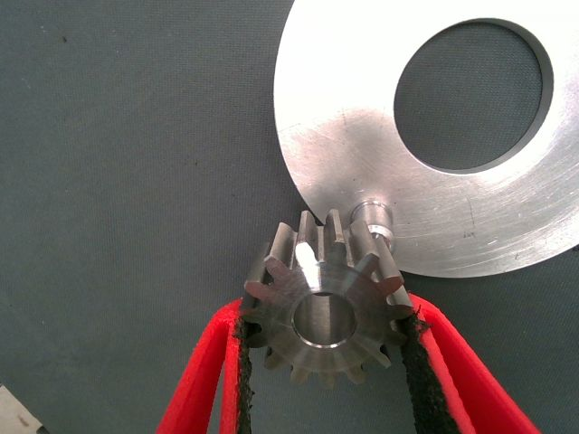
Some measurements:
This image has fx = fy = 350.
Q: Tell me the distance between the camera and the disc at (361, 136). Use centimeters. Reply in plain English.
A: 12.7 cm, roughly.
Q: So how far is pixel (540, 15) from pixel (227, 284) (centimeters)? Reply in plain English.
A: ~15.4 cm
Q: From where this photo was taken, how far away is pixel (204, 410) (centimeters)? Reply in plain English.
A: Looks like 6.9 cm.
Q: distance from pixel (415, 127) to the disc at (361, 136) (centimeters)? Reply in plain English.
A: It's about 2.1 cm.
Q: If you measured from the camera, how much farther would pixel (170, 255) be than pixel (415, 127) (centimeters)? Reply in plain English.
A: It's 3.9 cm deeper.
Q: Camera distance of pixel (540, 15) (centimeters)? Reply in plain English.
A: 10.5 cm.
